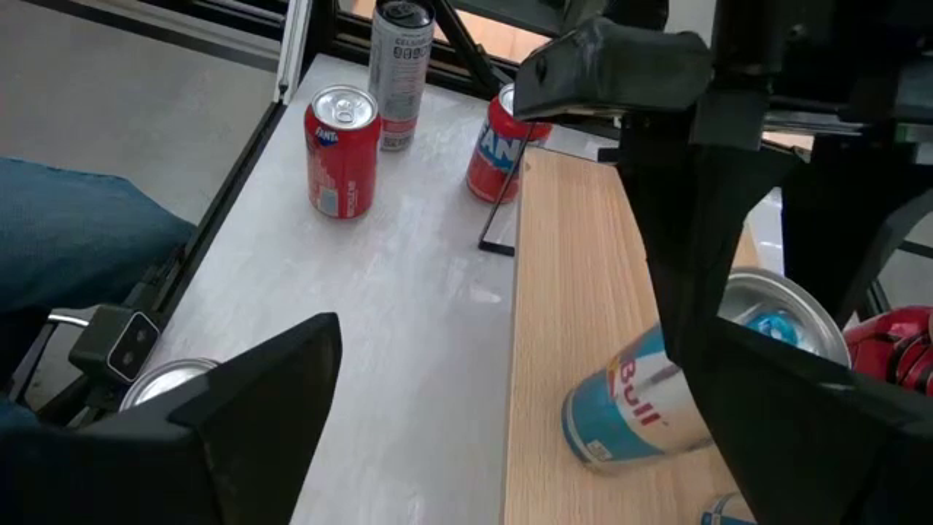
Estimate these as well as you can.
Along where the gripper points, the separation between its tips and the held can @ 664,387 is 6.4cm.
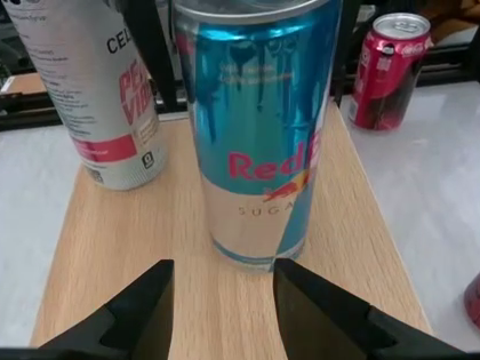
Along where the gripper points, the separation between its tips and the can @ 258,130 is 3.1cm.
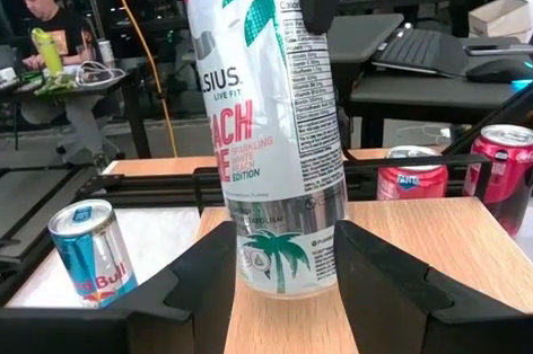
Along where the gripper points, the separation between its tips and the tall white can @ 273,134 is 4.1cm.
